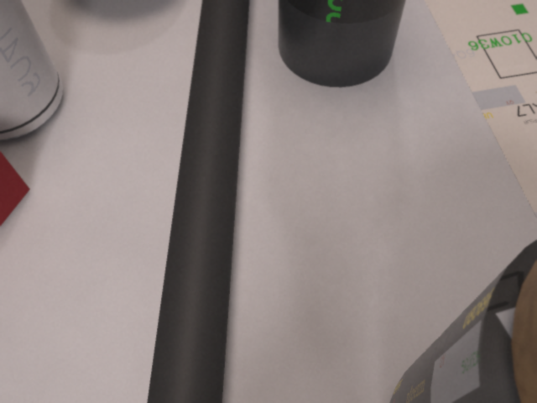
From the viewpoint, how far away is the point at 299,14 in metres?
0.23

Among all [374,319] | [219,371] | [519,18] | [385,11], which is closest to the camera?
[219,371]

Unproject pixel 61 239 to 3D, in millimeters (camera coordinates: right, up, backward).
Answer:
(-87, -16, -219)

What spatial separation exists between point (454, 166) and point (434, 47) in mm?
75

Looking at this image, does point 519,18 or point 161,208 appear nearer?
point 161,208

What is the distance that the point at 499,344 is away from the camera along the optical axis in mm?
92

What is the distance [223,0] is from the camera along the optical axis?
0.836 ft

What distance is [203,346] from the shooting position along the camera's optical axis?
172 millimetres

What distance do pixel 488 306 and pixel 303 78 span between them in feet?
0.60

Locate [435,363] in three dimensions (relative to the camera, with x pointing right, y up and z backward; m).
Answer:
(0.040, -0.039, -0.126)

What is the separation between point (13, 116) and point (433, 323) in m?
0.20

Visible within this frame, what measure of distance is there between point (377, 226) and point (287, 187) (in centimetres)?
4.3

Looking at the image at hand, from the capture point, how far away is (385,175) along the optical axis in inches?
9.16

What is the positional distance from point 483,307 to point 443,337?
0.111 ft

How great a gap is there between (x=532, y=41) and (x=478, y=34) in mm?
27

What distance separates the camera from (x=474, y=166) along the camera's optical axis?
234 mm

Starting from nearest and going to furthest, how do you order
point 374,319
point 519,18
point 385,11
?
point 374,319
point 385,11
point 519,18

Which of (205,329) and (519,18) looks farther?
(519,18)

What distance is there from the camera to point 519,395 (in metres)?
0.08

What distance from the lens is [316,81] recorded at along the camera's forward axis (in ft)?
0.85

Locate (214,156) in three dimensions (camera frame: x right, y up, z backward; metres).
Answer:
(-0.022, 0.018, -0.209)

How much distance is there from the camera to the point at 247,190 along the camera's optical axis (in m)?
0.23
